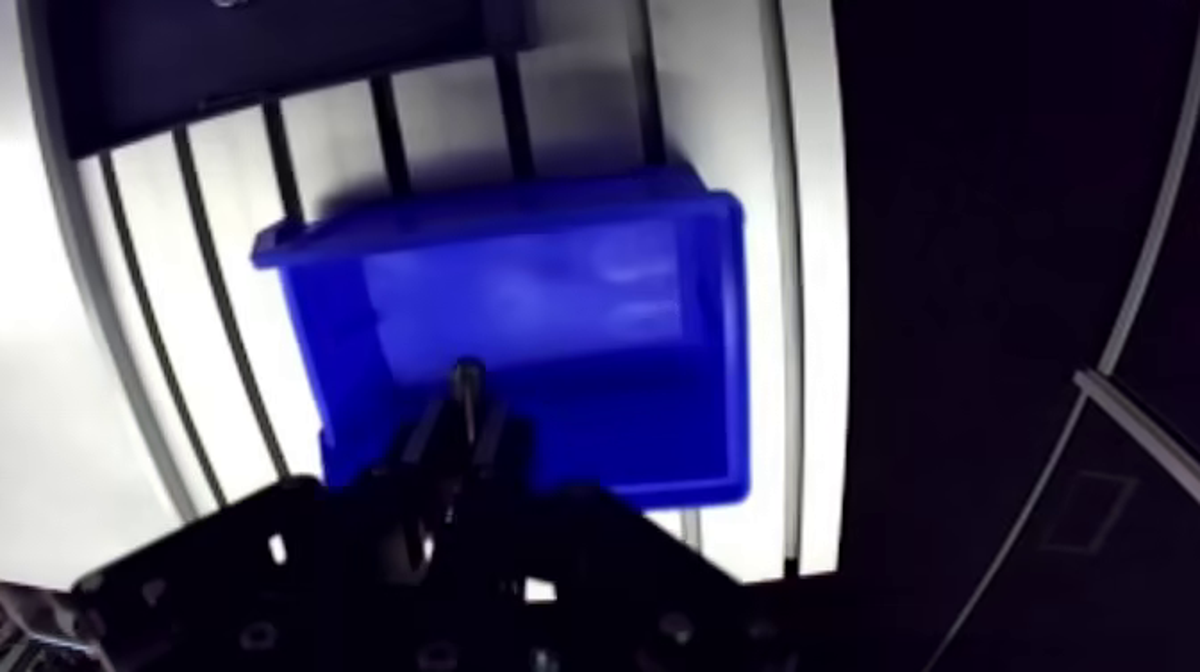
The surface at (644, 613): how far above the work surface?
185 mm.

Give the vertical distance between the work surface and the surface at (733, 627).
190 mm.

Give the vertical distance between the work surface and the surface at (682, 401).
22 mm.

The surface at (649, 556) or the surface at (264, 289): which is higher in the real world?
The surface at (649, 556).

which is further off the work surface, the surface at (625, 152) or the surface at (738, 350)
The surface at (738, 350).

